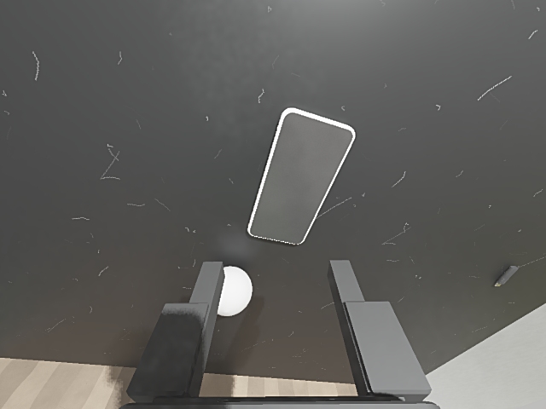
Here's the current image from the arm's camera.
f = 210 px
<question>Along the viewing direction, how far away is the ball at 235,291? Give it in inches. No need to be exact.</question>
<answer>That's 9 in.</answer>
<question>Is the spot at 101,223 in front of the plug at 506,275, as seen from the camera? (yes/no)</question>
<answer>Yes.</answer>
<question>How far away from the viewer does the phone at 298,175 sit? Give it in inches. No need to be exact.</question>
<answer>I'd say 8 in.</answer>
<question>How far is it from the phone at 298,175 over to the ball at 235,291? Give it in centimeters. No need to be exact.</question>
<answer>I'd say 15 cm.</answer>
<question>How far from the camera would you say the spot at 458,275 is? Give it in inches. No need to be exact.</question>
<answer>Around 12 in.</answer>
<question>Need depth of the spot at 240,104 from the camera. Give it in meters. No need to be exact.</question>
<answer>Close to 0.18 m.</answer>
